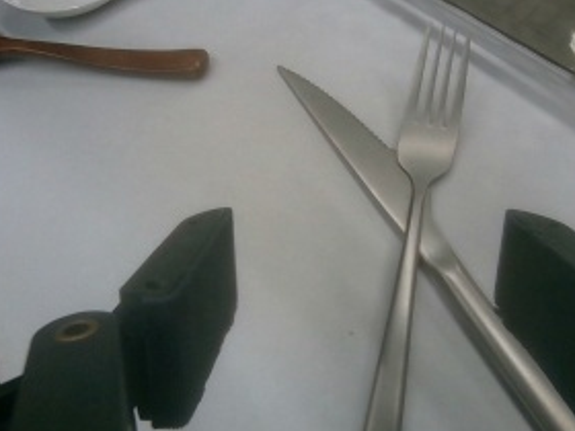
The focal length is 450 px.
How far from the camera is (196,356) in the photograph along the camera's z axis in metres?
0.076

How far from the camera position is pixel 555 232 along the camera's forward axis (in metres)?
0.082

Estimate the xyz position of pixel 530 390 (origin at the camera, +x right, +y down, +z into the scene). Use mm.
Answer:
(79, 57, 139)

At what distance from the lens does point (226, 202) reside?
0.188 m

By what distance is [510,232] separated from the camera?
0.091m

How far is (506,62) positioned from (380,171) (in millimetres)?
85

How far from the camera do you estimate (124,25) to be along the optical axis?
9.59 inches

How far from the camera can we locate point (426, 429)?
141 millimetres

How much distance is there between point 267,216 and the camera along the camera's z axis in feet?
0.598

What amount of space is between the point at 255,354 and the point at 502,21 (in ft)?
0.598

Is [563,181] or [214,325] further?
[563,181]

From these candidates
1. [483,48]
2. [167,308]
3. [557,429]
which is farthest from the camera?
[483,48]

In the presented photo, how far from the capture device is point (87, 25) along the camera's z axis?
0.247 metres

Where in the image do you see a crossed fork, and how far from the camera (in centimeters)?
(417, 208), 17.1 centimeters

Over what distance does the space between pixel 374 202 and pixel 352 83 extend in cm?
6.3

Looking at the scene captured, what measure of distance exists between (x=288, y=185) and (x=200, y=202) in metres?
0.037

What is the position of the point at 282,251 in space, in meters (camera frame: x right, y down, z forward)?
(-0.002, 0.014, 0.175)

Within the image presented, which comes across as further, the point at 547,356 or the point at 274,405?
the point at 274,405
